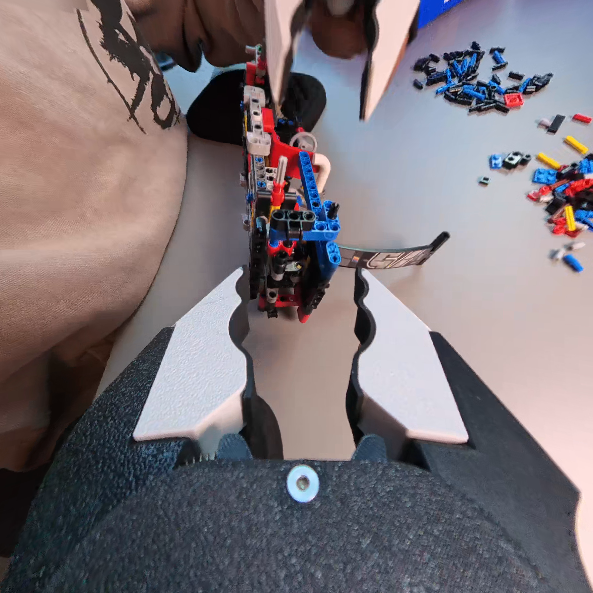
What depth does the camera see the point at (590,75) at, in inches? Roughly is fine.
11 in.
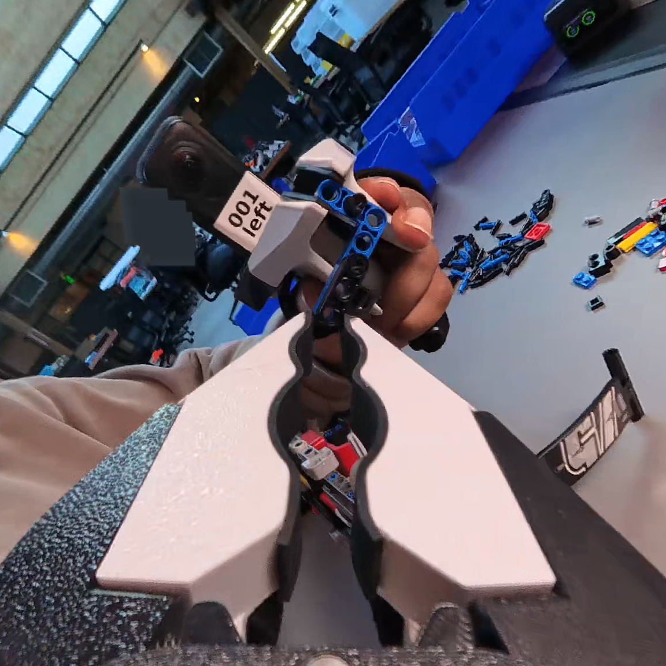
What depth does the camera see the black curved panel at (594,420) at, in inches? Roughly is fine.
8 in.
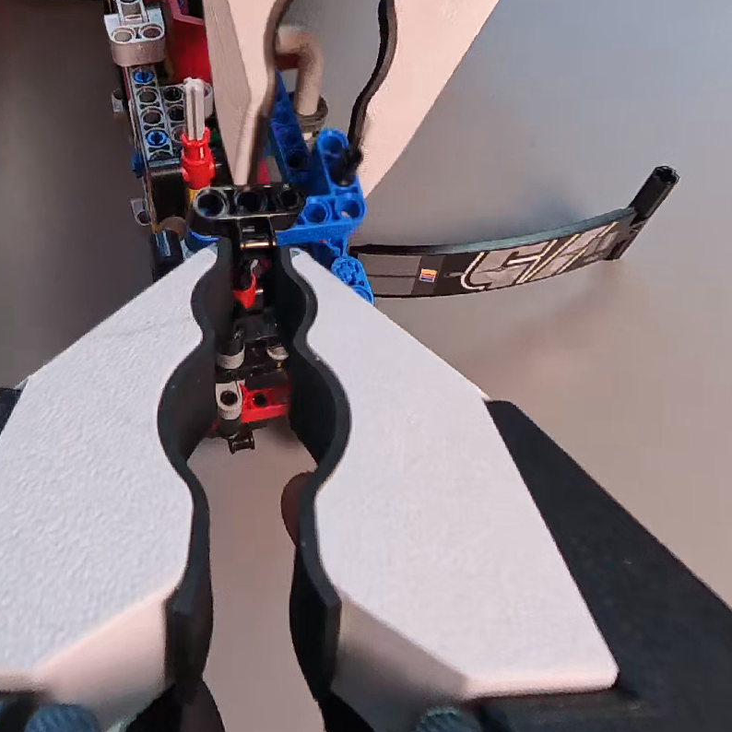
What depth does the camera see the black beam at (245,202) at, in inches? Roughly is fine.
6 in.
